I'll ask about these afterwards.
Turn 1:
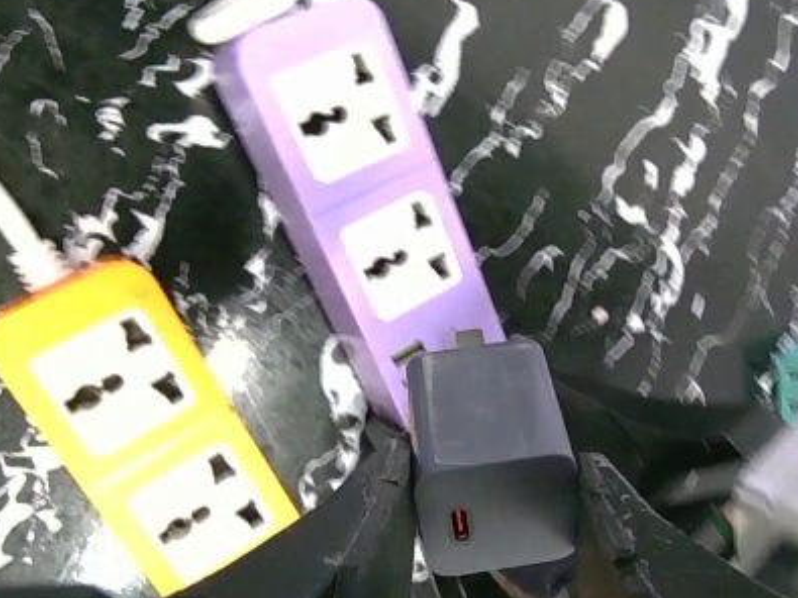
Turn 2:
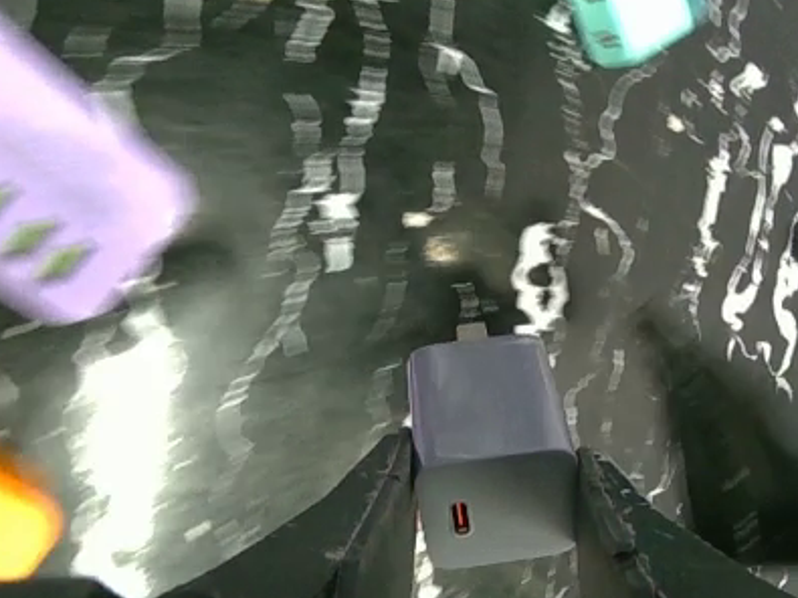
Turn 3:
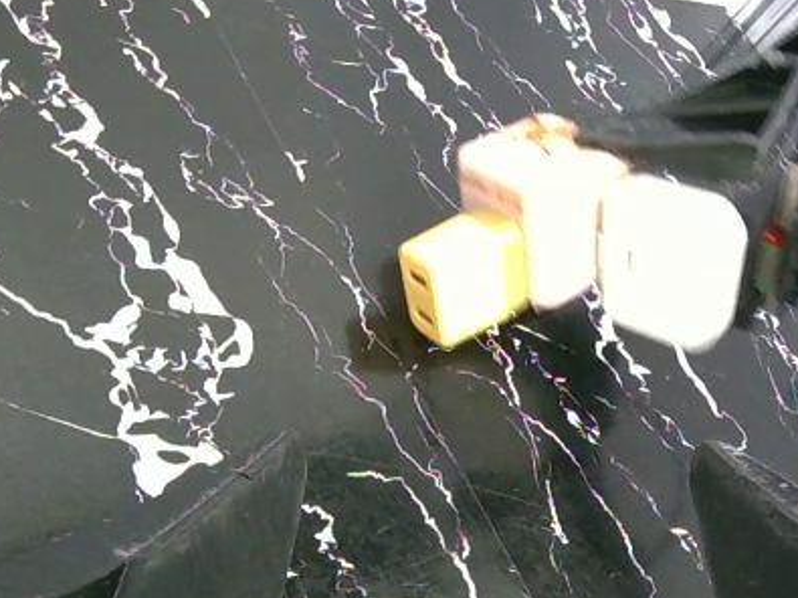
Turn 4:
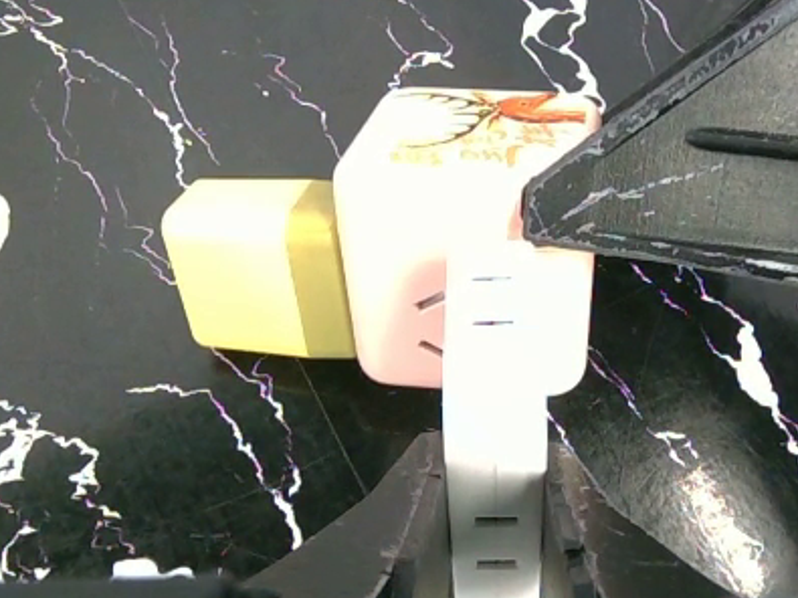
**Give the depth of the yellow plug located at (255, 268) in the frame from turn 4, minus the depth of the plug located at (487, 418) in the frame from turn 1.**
3.9 centimeters

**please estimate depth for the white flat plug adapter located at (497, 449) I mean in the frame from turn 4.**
12.7 centimeters

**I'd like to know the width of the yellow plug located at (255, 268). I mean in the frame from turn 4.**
4.0 centimeters

